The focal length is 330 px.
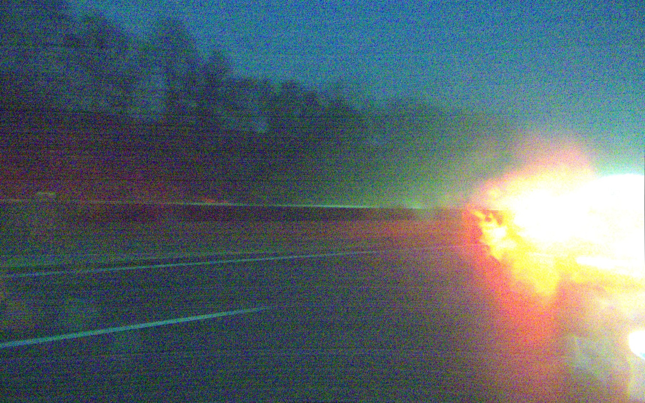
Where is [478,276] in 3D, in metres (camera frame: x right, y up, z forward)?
(3.20, -1.46, 6.89)

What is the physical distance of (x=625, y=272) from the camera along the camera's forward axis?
5428mm

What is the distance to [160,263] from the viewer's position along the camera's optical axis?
7.61m

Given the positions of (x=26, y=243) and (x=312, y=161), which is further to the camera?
(x=312, y=161)

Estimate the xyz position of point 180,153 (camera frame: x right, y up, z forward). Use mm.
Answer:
(-15675, 5203, 35945)

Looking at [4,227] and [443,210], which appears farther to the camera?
[443,210]

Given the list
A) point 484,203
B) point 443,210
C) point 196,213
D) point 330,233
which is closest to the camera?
point 196,213

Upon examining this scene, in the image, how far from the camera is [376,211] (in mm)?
12669

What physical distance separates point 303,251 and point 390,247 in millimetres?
3208

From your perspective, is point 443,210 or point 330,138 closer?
point 443,210

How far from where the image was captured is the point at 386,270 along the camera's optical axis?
737 centimetres

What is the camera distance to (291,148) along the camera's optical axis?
5630 centimetres

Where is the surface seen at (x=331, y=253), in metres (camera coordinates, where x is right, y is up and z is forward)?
(0.20, -1.41, 9.78)

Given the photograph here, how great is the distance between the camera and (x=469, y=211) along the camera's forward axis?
15.6 m

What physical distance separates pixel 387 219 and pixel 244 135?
1713 inches

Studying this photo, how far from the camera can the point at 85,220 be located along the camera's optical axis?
812 cm

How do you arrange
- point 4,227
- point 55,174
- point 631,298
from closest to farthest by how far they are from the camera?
point 631,298 → point 4,227 → point 55,174

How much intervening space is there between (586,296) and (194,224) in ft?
29.4

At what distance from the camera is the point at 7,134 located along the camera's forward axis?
36.5m

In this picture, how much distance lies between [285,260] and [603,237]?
250 inches

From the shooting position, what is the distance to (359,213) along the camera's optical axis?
40.6 feet

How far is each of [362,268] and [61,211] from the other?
24.5ft

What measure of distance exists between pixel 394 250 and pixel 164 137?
42354 mm
